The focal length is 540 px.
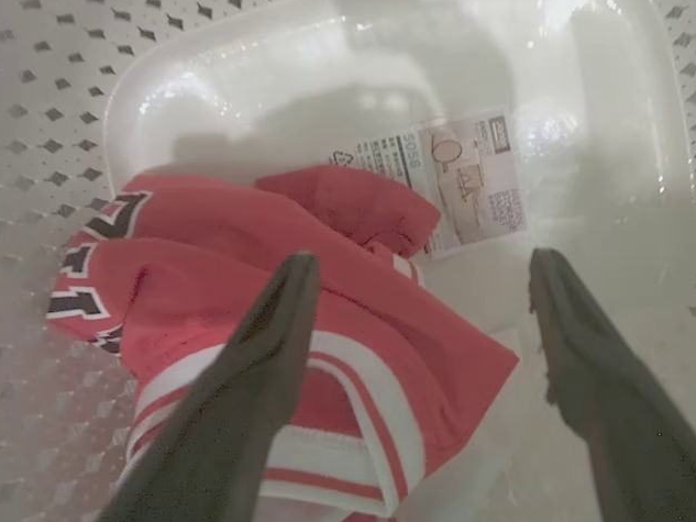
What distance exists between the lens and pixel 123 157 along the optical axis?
27.0 cm

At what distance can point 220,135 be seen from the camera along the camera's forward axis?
0.27 m

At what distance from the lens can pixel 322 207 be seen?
257mm

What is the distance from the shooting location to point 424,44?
0.781ft

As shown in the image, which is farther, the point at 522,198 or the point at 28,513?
the point at 522,198

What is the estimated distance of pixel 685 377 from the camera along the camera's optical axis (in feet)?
0.69

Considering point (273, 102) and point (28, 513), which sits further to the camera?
point (273, 102)

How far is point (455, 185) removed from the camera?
0.26m

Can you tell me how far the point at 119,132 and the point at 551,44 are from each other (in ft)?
0.66

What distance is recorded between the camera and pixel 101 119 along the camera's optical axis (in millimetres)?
246

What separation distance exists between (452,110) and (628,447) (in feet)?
0.69

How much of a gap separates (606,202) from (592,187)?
0.033 ft

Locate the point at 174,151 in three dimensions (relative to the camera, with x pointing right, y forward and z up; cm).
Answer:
(-8.3, 27.3, 5.3)

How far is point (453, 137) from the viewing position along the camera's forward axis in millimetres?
257

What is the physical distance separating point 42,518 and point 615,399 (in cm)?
20.4

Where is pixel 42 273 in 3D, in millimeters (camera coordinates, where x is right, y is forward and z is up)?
(-118, 234, -4)

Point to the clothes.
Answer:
(212, 259)
